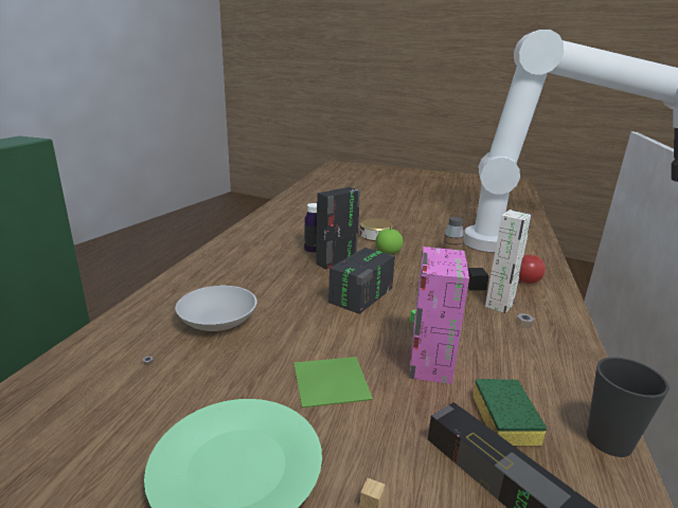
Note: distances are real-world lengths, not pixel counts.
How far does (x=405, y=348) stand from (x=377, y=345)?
4.4cm

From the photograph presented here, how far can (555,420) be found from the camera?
607 millimetres

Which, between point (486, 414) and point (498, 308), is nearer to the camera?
point (486, 414)

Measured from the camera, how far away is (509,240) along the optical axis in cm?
81.3

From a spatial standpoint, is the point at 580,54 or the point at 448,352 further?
the point at 580,54

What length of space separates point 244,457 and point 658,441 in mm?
1154

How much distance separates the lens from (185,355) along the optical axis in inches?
27.94

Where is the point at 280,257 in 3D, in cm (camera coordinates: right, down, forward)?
(-13.4, 0.8, 105.7)

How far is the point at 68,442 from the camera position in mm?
546

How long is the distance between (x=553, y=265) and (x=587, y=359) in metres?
0.38

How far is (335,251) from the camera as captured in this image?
1006mm

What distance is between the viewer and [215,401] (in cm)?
61.8

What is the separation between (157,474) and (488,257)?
84.7 cm

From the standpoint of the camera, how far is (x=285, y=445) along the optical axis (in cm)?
54.6

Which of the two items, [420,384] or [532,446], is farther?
[420,384]

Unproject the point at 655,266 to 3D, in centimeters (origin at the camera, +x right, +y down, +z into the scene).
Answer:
(91.2, 3.5, 134.3)

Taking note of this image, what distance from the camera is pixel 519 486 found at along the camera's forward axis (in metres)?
0.47
